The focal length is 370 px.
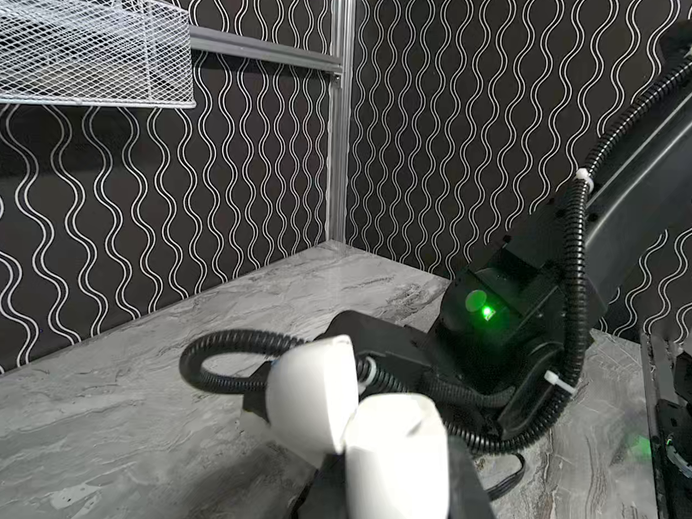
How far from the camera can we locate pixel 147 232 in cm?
65.9

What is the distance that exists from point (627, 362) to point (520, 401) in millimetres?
523

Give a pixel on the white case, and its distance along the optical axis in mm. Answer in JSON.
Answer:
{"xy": [386, 491], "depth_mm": 63}

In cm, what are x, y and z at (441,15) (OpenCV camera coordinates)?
(19.3, -45.7, 71.0)

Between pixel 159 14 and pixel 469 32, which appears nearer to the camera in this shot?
pixel 159 14

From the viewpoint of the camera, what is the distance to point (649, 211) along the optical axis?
7.71 inches

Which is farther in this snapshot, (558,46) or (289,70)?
(289,70)

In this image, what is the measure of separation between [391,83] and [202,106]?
398 millimetres

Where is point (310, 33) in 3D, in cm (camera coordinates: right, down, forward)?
(-7.2, -45.6, 81.1)

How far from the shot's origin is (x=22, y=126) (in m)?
0.51

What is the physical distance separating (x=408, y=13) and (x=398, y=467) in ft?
2.86

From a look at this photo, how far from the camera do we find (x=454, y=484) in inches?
2.58

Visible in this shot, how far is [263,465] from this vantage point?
15.98 inches

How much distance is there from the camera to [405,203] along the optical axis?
2.887ft

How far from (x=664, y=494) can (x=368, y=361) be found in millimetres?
418

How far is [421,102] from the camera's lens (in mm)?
787

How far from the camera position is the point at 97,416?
466 mm

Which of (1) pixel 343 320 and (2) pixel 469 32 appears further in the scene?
(2) pixel 469 32
